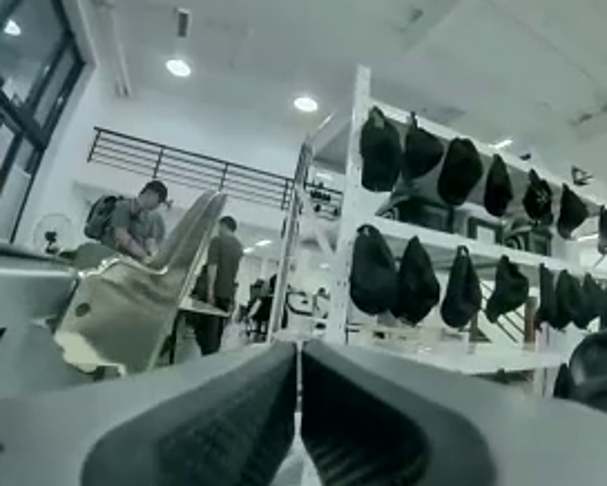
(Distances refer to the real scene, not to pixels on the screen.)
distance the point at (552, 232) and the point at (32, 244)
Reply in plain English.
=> Roughly 6.80 metres.
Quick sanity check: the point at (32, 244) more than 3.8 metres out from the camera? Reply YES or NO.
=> YES
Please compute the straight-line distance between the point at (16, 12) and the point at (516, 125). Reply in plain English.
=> Somewhere around 6.14 metres.
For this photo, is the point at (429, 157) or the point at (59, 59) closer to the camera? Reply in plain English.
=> The point at (429, 157) is closer.
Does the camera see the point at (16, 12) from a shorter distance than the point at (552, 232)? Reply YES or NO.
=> NO
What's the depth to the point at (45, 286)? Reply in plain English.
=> About 0.14 metres from the camera.
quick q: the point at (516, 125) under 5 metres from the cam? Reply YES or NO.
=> YES
